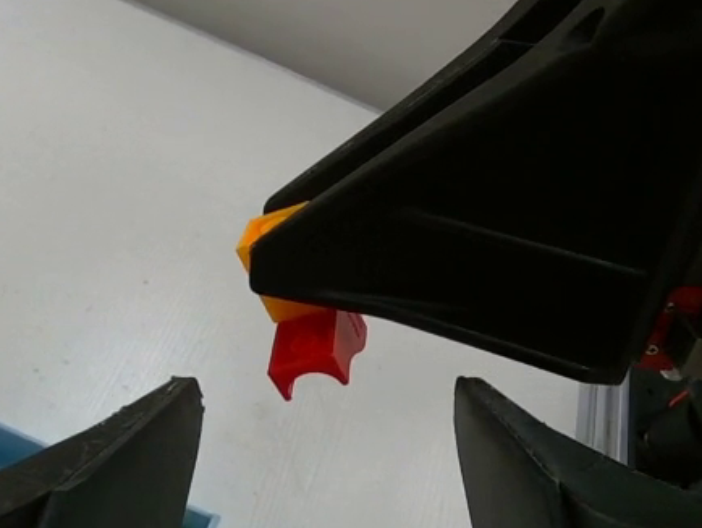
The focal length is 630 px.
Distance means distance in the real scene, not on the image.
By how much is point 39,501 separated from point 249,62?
0.623 meters

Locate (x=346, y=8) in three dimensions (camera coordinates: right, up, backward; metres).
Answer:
(-0.004, 0.251, -0.649)

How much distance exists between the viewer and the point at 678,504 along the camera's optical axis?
7.0cm

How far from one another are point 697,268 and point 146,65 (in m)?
0.582

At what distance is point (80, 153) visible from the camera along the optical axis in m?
0.527

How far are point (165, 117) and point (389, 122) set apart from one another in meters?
0.479

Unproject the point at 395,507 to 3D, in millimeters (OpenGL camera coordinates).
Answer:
(32, -175, -442)

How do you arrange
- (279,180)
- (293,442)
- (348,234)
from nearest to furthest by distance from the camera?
(348,234) < (293,442) < (279,180)

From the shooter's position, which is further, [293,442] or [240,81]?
[240,81]

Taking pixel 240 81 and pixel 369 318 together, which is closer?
pixel 369 318

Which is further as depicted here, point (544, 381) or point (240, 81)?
point (240, 81)

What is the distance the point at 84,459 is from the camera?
92 millimetres

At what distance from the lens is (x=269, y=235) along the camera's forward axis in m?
0.138

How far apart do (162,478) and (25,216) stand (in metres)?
0.426

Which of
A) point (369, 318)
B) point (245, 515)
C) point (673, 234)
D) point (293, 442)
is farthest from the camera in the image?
point (369, 318)

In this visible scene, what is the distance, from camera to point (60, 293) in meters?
0.455

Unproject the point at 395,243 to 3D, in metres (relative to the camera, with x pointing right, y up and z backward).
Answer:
(0.009, 0.004, -0.129)

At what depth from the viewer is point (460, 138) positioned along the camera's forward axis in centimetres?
11.7

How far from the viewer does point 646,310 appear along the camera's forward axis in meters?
0.116

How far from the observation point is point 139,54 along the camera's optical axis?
610 mm

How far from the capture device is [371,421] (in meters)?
0.474

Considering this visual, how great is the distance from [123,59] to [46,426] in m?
0.356

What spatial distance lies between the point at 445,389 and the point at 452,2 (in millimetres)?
364
